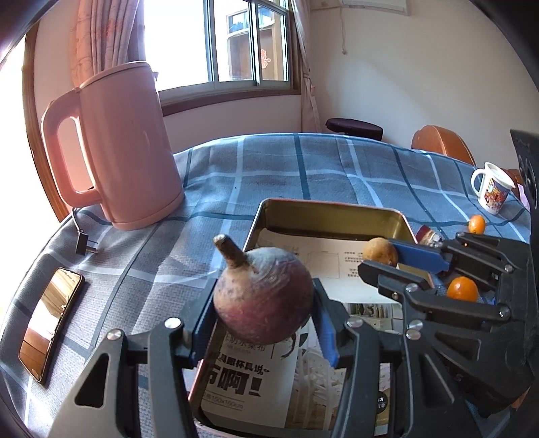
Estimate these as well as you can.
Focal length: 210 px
In the real world, how wide is the dark purple fruit? Give it in centimeters. 4.6
Which sits in front relative to the camera, the dark purple fruit or the tin? dark purple fruit
how far away is the pink kettle from the camera in this shot
Give it in centimeters. 20.9
